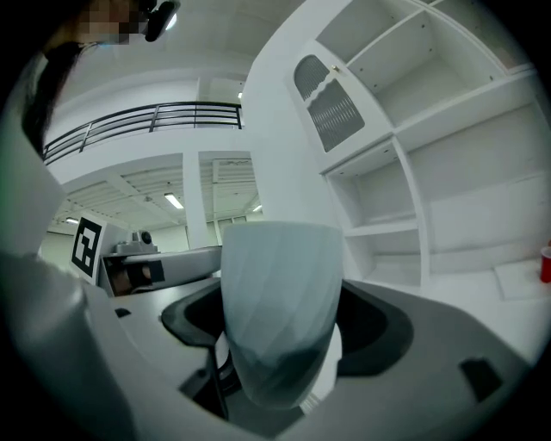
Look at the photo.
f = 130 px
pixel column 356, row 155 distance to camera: 0.36 m.
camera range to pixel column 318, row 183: 0.84 m.
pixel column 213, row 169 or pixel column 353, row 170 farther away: Pixel column 213, row 169.
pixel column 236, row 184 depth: 3.31 m.
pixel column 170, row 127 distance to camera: 1.53 m.
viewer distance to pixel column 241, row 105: 2.13 m.
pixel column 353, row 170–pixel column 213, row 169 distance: 2.40 m.
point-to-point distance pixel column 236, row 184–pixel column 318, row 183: 2.90 m.
